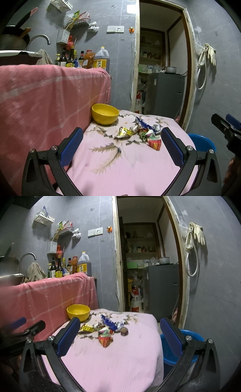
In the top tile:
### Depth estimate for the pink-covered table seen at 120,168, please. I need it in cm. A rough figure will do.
Approx. 20 centimeters

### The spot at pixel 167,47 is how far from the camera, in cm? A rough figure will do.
Approx. 173 centimeters

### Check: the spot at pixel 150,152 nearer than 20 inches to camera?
Yes

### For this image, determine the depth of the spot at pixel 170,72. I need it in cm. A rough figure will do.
Approx. 129 centimeters

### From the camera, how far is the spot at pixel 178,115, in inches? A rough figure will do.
Approx. 50 inches

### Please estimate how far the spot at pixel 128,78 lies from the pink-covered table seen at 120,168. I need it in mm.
Approx. 765 millimeters

